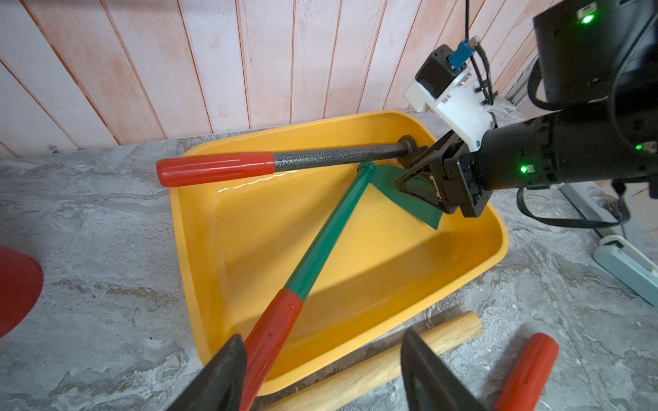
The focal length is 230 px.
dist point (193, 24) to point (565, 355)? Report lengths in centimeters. 59.9 cm.
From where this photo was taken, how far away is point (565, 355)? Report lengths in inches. 11.3 in.
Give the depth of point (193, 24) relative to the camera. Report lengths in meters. 0.281 m.
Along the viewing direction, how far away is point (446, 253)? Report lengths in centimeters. 32.1 cm.
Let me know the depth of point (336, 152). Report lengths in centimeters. 26.3 cm.
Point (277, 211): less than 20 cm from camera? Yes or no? No.
